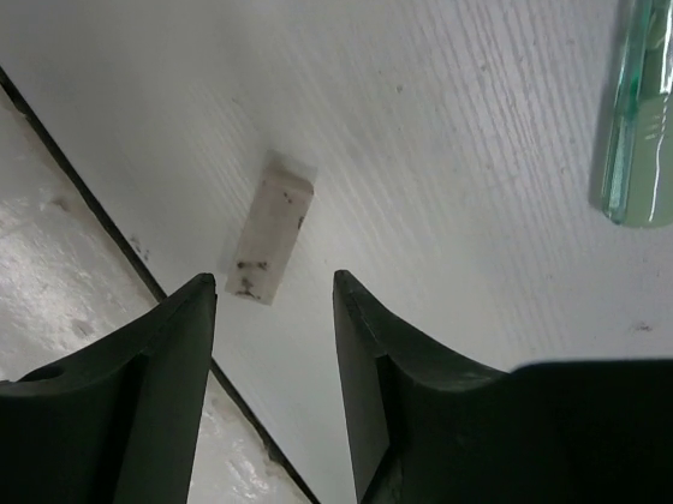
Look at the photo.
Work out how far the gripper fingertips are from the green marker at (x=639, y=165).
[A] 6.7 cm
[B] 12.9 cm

B

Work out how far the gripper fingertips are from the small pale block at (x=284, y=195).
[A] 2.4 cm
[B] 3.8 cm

B

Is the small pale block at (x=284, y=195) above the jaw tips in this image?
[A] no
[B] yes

B

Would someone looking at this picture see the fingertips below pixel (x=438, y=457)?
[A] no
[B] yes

A

